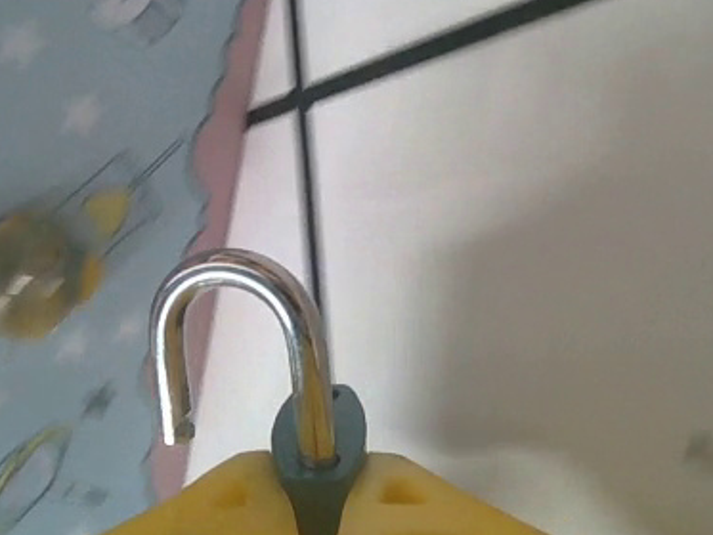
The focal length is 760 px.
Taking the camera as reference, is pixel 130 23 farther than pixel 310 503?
Yes

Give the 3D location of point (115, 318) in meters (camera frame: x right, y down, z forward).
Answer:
(-0.044, 0.009, 0.137)

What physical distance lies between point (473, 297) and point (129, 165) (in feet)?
0.209

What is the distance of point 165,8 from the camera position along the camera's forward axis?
0.414 feet

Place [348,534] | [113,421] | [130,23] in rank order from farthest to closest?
[113,421] → [130,23] → [348,534]

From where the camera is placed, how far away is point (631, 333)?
0.096m

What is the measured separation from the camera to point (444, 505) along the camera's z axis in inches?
3.12

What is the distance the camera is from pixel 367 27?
0.124 m

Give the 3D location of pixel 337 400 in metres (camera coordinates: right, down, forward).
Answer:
(-0.003, 0.017, 0.098)

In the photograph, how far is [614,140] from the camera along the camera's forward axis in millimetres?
96

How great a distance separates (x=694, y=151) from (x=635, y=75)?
0.040 feet

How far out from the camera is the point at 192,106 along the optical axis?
13.6 cm

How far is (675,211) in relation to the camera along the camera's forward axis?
3.61 inches

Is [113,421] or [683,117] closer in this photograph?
[683,117]

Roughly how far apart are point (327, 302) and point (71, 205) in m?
0.047

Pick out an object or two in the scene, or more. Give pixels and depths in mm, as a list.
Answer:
- padlock (318, 430): 88 mm

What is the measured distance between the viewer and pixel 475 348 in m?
0.112
